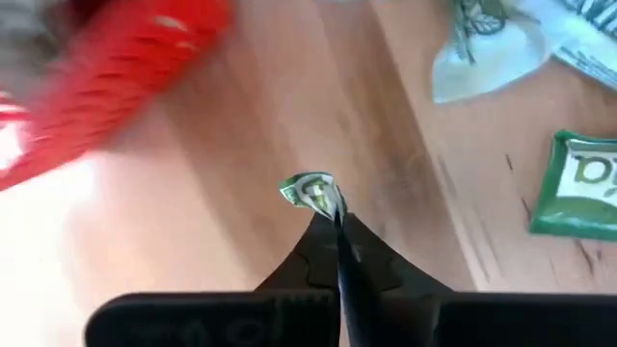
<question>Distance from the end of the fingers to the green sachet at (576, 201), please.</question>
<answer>78 millimetres</answer>
